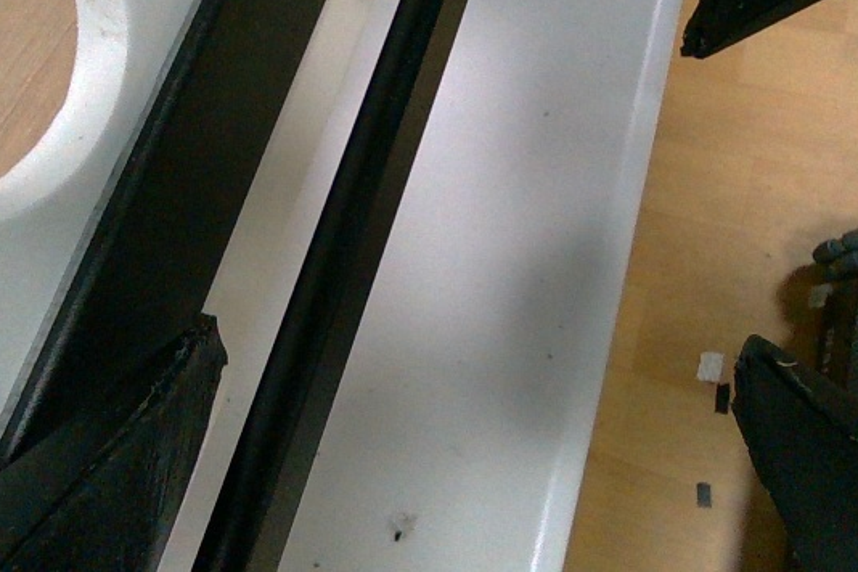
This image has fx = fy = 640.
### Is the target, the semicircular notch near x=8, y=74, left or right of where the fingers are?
left

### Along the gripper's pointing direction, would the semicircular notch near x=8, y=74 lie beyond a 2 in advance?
Yes.

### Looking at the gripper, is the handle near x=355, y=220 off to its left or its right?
left

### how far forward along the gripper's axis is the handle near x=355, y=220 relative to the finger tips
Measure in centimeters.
1.0

